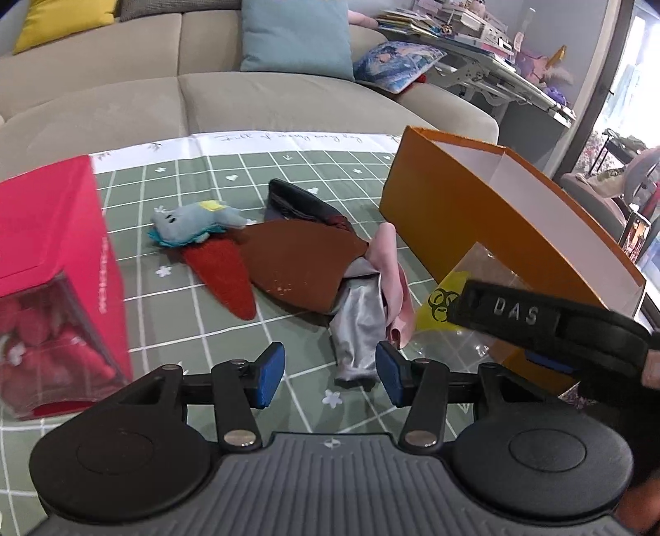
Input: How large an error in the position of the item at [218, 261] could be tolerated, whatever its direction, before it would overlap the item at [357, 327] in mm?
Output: roughly 60 millimetres
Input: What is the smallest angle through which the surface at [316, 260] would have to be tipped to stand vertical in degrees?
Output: roughly 67 deg
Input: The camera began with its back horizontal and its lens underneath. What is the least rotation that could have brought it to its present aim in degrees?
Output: roughly 47 deg
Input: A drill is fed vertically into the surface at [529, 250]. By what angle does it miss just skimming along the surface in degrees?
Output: roughly 2 deg
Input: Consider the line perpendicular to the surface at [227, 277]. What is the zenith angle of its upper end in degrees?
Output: roughly 15 deg
